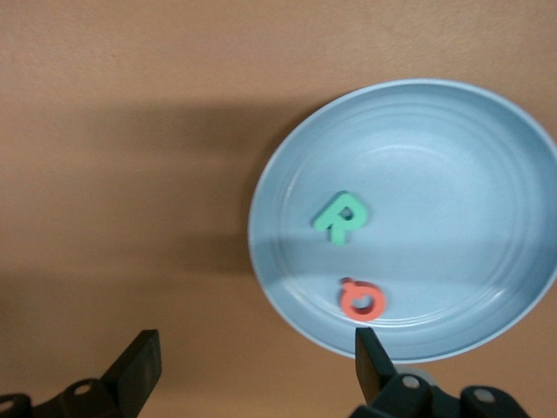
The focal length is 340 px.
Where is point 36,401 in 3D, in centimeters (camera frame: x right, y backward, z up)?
(-25.1, -34.4, -19.6)

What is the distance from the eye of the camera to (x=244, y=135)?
8.81 inches

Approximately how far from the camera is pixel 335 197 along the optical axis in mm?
228

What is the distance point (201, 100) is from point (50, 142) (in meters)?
0.12

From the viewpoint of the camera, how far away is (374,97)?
0.19m

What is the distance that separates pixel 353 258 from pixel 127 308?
197 mm

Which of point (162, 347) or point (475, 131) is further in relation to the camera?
point (162, 347)

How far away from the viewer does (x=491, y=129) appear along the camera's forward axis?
0.646 feet

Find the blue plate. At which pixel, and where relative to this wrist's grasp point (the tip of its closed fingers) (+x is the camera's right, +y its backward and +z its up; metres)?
[487, 156], offset (0.139, -0.043, 0.093)

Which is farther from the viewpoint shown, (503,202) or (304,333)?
(304,333)

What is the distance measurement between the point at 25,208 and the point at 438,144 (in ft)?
1.01

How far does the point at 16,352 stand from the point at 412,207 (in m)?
0.38

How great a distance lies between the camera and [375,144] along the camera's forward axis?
214mm

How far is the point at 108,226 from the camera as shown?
0.26m

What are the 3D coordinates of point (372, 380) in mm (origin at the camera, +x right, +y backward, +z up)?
(33, -120, -61)

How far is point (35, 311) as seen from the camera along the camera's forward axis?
0.30m

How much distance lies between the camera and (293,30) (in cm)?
19.8
